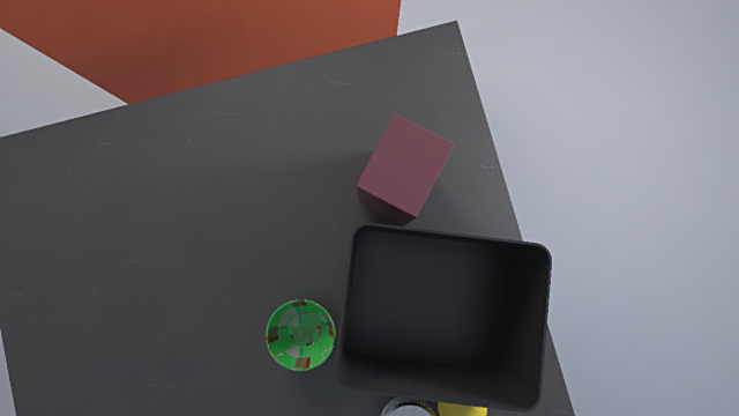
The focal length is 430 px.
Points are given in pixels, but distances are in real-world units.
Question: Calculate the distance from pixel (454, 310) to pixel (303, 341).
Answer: 231 mm.

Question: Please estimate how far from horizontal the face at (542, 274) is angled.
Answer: 90°.

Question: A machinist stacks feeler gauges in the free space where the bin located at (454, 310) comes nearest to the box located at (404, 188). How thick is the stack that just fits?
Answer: 11 mm.

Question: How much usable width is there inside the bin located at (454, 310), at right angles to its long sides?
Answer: 183 mm.

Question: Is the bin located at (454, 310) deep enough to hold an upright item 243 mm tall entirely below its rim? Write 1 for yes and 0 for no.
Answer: 0

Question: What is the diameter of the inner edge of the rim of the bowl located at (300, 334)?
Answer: 93 mm.

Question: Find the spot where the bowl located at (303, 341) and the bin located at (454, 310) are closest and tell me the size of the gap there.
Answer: 9 mm.

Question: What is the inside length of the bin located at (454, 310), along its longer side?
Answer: 227 mm.

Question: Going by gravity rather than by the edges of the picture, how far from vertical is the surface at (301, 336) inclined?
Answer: 90°.

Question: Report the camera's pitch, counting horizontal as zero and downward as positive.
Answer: 85°.

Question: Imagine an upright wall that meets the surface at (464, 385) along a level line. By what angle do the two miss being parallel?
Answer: 0°.

